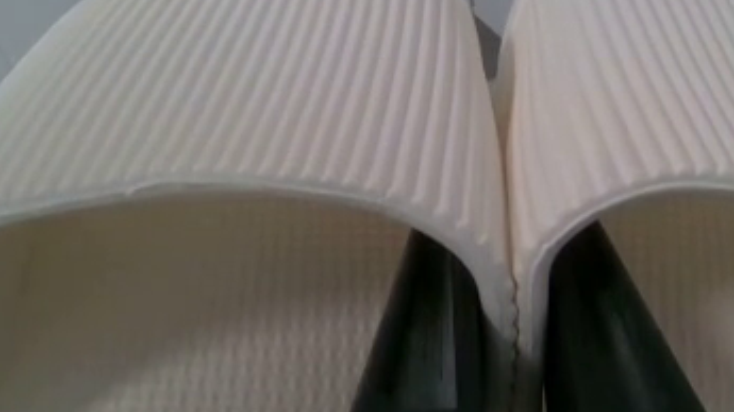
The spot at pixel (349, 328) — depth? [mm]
about 149 millimeters
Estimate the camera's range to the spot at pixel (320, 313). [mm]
about 153 millimeters
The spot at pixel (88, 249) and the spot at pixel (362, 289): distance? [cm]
about 5.5 centimeters
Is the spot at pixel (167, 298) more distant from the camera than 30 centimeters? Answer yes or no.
no
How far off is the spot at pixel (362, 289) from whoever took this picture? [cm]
about 15.4 centimeters
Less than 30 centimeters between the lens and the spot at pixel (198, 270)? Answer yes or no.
yes
